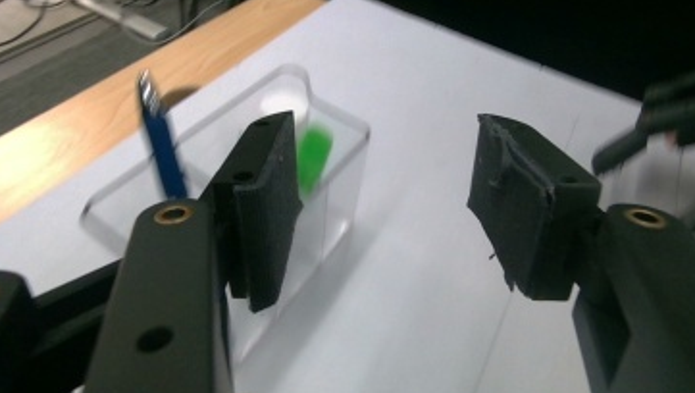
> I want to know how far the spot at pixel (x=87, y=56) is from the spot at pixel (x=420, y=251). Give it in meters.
1.525 meters.
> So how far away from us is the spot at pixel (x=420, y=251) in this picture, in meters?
0.282 meters.
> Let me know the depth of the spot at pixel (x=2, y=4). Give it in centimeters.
152.1 centimeters.
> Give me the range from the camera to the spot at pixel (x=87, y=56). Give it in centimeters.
139.4 centimeters.
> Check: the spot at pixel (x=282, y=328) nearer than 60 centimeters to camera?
Yes.
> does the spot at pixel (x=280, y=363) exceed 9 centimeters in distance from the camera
Yes.
